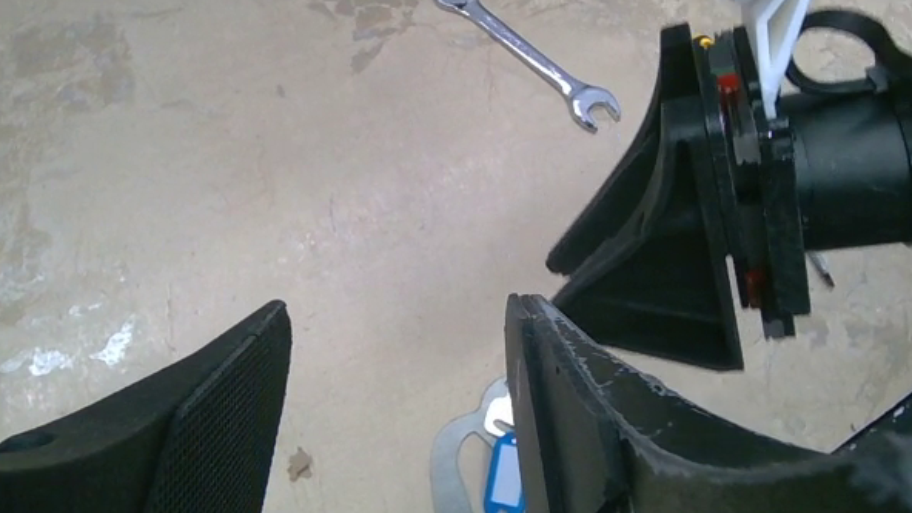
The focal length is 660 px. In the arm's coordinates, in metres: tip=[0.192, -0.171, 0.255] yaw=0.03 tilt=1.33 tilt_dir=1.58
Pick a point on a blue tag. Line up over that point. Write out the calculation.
Blue tag: at (502, 498)
Spot straight below the gripper: (382, 446)
Offset right in the image ≈ 0.066 m
Offset up in the image ≈ -0.026 m
Image right, in the arm's axes = (cos(yaw), sin(yaw)) = (cos(0.03), sin(0.03)) = (1.000, 0.030)
Image up, in the arm's axes = (-sin(yaw), cos(yaw)) = (-0.030, 1.000)
Move = offset right × image right + offset up × image up = 0.066 × (1.000, 0.030) + (-0.026) × (-0.030, 1.000) = (0.067, -0.024) m
New position = tip + move = (0.192, -0.171) + (0.067, -0.024) = (0.259, -0.195) m
Distance to move = √(0.067² + (-0.024)²) = 0.071 m
Lined up to begin with (within 0.02 m)? 0.071 ≥ 0.02, so no
